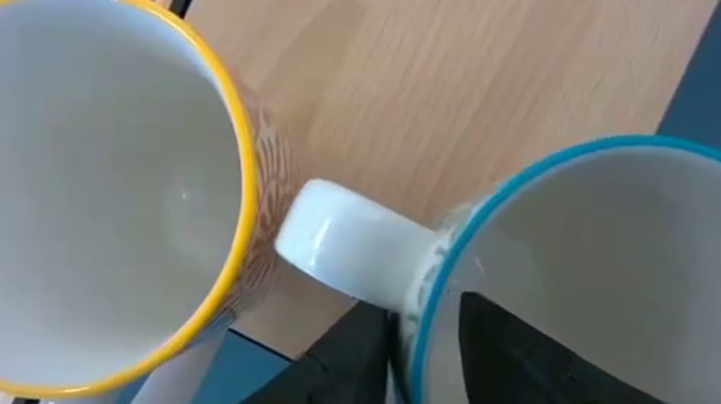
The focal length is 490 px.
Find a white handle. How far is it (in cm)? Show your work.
Location: (348, 240)
Endpoints: (332, 287), (374, 203)
Size in the image = √((374 − 332)² + (287 − 203)²) = 94 px
True size ≈ 1.7 cm
Distance = focal length × true size / size in the image = 490 × 1.7 / 94 = 8.9 cm
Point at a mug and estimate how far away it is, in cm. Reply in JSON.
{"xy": [647, 251], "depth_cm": 11.2}
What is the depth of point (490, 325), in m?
0.087
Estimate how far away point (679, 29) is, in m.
0.181
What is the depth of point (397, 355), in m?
0.085
